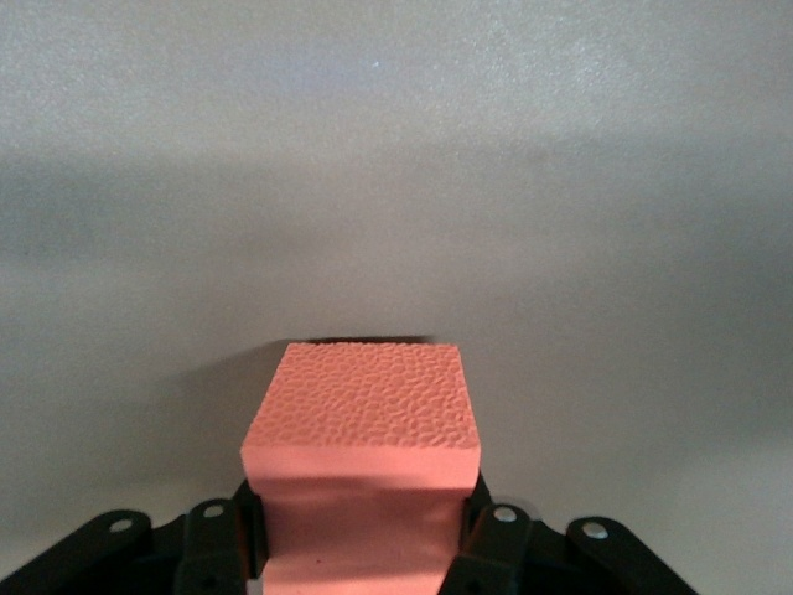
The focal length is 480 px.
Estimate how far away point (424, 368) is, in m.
0.15
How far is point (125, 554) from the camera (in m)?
0.10
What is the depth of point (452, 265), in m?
0.17
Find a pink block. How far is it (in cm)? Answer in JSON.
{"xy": [362, 449], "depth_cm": 11.7}
